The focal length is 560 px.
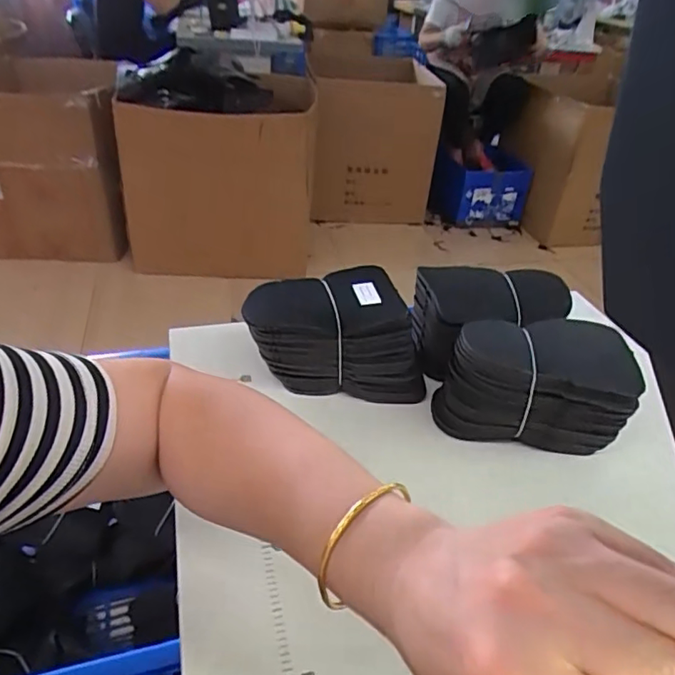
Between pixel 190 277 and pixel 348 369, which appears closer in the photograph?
pixel 348 369

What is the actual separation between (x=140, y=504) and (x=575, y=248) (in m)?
2.392

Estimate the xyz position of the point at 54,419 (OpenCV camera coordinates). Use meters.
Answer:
(-0.139, 0.040, 0.275)

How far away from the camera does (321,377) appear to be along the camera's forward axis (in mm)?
543

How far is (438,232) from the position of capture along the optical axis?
271.6 cm

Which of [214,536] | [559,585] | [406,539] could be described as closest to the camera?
[559,585]

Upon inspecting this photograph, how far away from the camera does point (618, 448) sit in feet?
1.769

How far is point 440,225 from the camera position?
9.198 ft

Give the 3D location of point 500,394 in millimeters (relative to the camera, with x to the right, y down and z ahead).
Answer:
(138, 48, 473)

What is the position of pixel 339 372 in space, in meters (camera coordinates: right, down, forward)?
(0.002, 0.034, 0.537)

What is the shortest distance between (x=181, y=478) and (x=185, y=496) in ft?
0.040

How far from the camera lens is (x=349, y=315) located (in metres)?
0.526

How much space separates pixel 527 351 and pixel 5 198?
207.0cm

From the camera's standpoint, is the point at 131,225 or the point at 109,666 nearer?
the point at 109,666

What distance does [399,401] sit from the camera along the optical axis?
1.817ft

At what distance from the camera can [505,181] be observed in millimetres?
2694

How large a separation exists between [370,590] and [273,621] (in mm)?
180

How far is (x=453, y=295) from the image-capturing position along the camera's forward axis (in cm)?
60.8

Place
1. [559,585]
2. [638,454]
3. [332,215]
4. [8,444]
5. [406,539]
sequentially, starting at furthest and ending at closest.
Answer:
1. [332,215]
2. [638,454]
3. [8,444]
4. [406,539]
5. [559,585]

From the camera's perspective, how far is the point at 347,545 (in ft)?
0.765

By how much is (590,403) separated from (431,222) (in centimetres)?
247.2

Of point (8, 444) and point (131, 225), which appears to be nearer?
point (8, 444)

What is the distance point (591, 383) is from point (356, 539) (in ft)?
0.996
